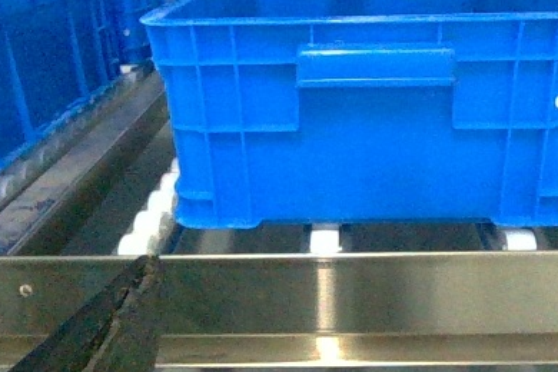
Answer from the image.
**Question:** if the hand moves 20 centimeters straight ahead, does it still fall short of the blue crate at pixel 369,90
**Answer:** Yes.

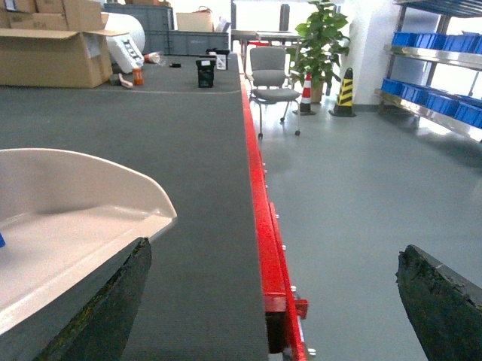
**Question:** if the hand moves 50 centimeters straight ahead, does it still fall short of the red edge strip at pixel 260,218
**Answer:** No.

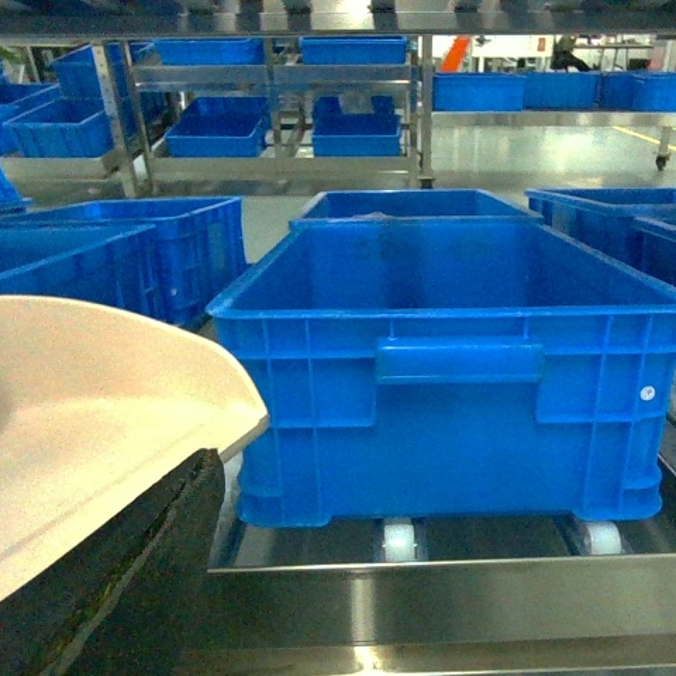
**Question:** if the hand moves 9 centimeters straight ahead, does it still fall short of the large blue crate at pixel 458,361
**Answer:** Yes.

